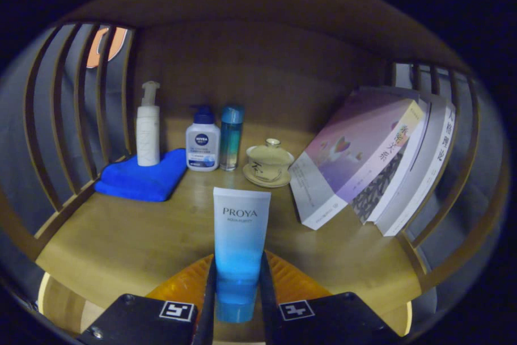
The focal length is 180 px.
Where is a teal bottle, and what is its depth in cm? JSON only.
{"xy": [231, 137], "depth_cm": 31.6}
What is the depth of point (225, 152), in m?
0.34
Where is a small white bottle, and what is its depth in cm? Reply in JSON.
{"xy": [202, 145], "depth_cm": 30.5}
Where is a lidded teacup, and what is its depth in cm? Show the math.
Pixel: (268, 161)
Opposite edges: (248, 159), (289, 166)
Apparent size = √((289 − 248)² + (166 − 159)²) = 42 px
Physical size ≈ 6.7 cm
Depth = focal length × physical size / apparent size = 180 × 6.7 / 42 = 28.7 cm
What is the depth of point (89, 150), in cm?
21.3
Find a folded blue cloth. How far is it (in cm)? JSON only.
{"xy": [143, 179], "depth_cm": 25.0}
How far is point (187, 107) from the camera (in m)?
0.31
